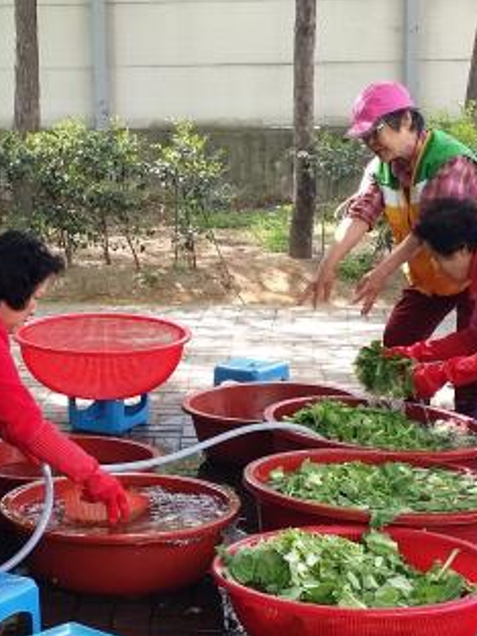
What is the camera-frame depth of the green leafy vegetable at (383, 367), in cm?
607.8
